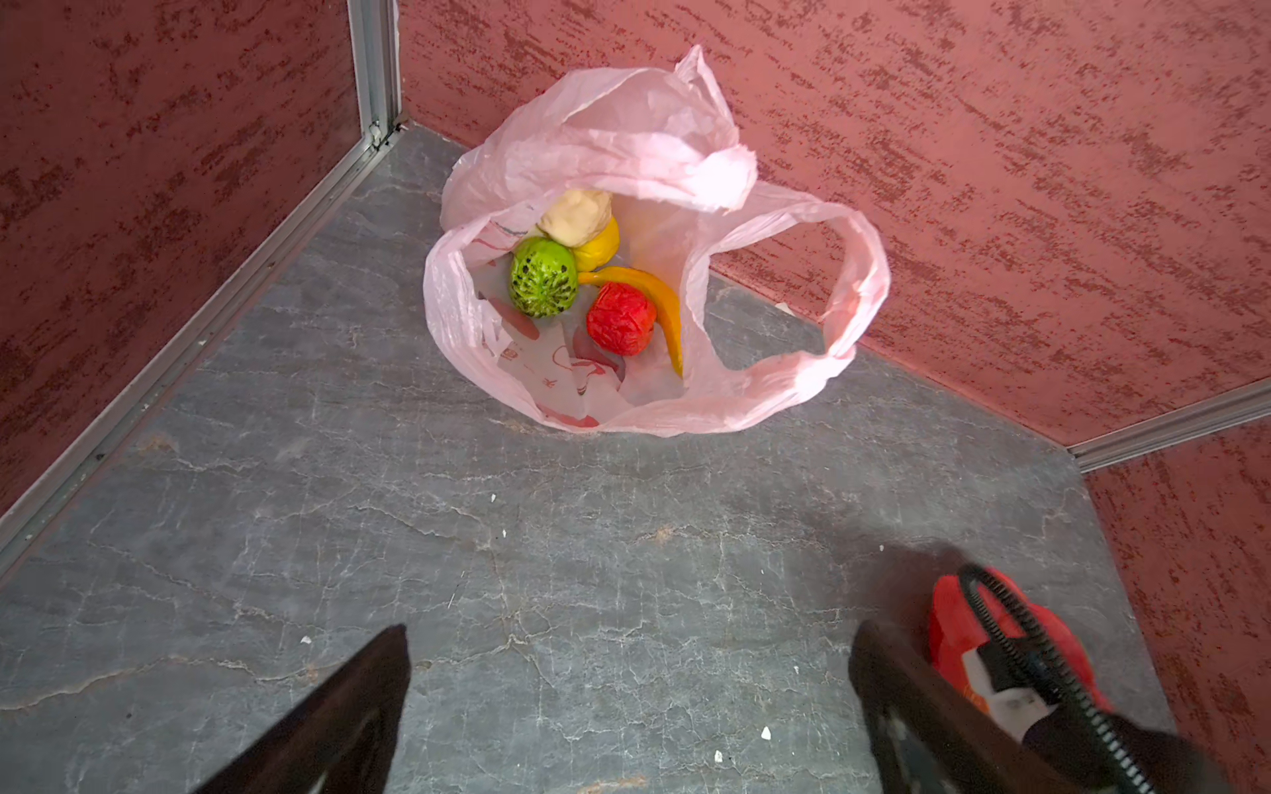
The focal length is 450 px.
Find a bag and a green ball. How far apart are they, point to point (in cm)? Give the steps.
Bag: pixel (677, 161), depth ~ 13.3 cm
Green ball: pixel (545, 271), depth ~ 42.6 cm
Offset in the image plane ~ 10.5 cm
Depth offset = 42.6 - 13.3 = 29.3 cm
Straight-line distance = sqrt(offset in the image plane**2 + depth offset**2) = sqrt(10.5**2 + 29.3**2) = 31.1 cm
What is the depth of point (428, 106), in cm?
53.9
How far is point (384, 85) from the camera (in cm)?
49.8
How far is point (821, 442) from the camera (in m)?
0.545
